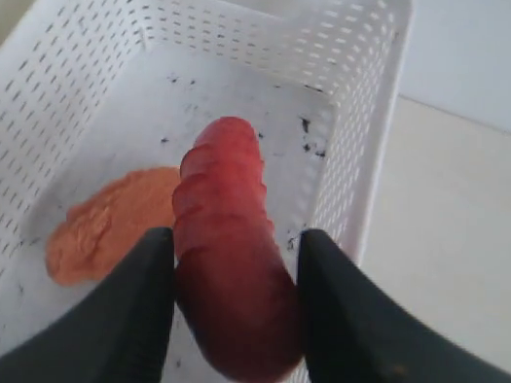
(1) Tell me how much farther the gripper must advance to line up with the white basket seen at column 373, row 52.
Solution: Roughly 11.9 centimeters.
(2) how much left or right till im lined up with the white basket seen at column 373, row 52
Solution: Probably 6.4 centimeters right.
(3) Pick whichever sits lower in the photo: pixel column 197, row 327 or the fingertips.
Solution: In the photo, pixel column 197, row 327 appears lower than the fingertips.
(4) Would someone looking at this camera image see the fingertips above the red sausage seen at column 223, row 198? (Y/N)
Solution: N.
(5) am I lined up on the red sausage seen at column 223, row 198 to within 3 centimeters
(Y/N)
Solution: Y
